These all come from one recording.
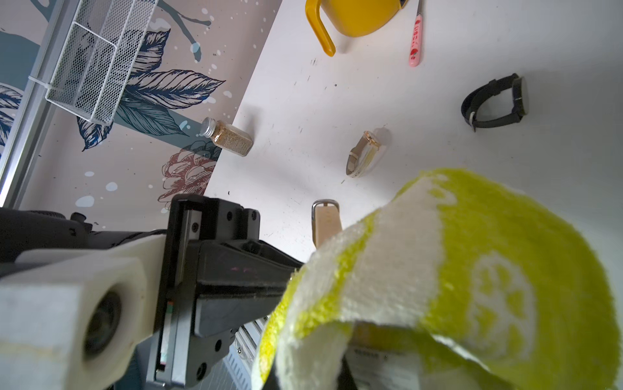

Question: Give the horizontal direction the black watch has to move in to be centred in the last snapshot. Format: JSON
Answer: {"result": "left"}

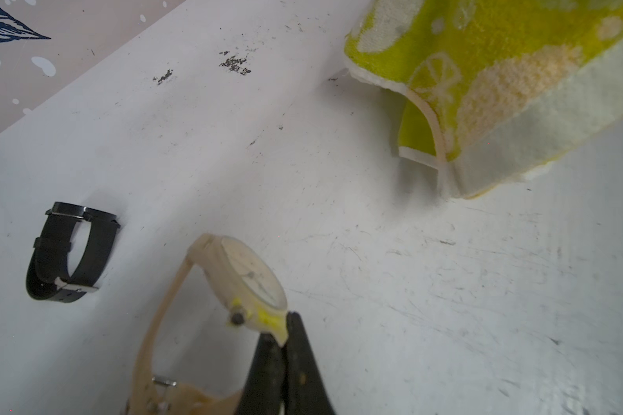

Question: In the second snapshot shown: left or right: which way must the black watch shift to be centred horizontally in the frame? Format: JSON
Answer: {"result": "right"}

